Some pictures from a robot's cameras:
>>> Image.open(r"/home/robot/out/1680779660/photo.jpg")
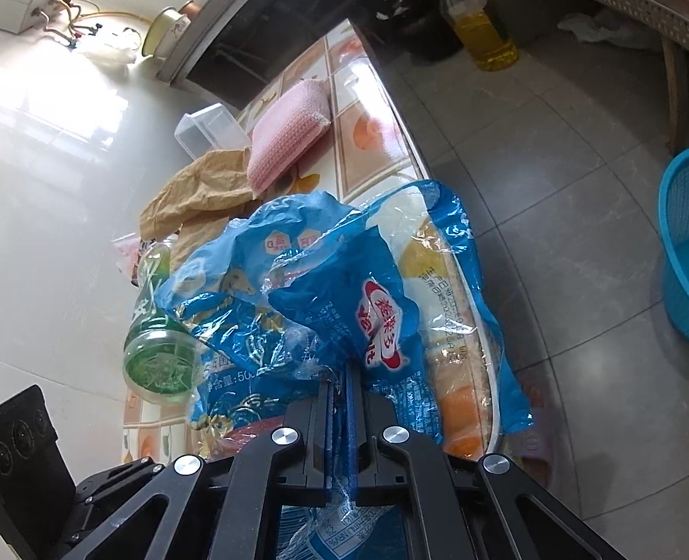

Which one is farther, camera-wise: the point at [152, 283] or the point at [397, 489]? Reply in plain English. Given the point at [152, 283] and the point at [397, 489], the farther one from the lens is the point at [152, 283].
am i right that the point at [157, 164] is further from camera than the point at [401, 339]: Yes.
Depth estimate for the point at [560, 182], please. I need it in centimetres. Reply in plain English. The photo places the point at [560, 182] at a depth of 54.1 centimeters.
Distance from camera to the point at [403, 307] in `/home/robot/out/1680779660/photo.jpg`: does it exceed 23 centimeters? No.
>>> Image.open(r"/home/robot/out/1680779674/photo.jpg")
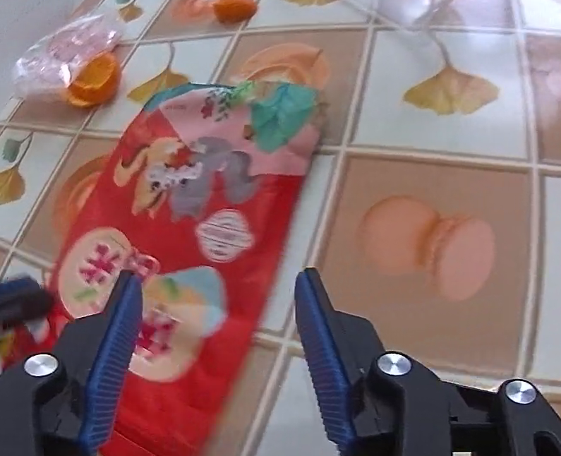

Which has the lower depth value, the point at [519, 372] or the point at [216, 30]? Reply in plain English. Checking the point at [519, 372] against the point at [216, 30], the one with less depth is the point at [519, 372].
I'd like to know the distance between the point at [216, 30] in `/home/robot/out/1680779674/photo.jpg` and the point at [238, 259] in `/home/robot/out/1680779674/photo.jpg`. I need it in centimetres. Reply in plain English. The point at [238, 259] in `/home/robot/out/1680779674/photo.jpg` lies at a distance from the point at [216, 30] in `/home/robot/out/1680779674/photo.jpg` of about 19.3 centimeters.
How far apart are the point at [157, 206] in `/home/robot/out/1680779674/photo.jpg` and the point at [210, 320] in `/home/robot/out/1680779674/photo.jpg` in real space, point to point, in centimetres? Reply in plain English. A straight line from the point at [157, 206] in `/home/robot/out/1680779674/photo.jpg` to the point at [210, 320] in `/home/robot/out/1680779674/photo.jpg` would be 7.2 centimeters long.
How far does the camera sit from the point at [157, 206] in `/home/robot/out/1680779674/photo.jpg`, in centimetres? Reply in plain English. The point at [157, 206] in `/home/robot/out/1680779674/photo.jpg` is at a depth of 22.6 centimeters.
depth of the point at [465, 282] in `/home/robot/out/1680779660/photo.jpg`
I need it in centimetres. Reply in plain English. The z-distance from the camera to the point at [465, 282] in `/home/robot/out/1680779660/photo.jpg` is 11.4 centimeters.
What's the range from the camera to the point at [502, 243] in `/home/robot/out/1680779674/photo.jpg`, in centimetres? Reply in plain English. Along the camera's viewing axis, the point at [502, 243] in `/home/robot/out/1680779674/photo.jpg` is 16.8 centimeters out.
